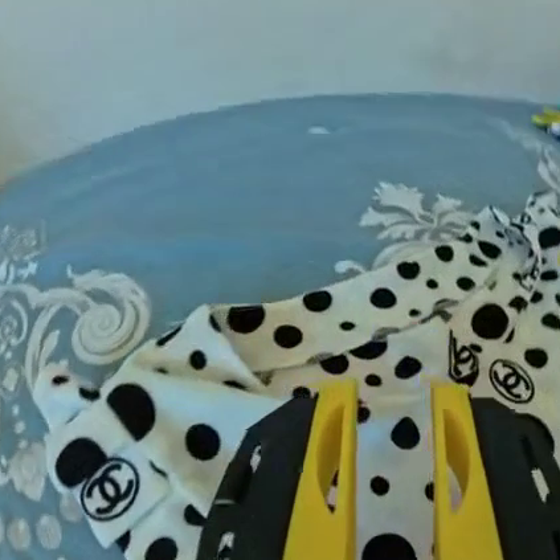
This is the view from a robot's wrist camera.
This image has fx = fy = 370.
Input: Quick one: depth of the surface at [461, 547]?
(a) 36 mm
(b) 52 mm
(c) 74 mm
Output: b
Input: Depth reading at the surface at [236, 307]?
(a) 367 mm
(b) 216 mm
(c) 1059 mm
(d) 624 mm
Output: b
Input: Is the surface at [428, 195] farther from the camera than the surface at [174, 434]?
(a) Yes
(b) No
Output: a
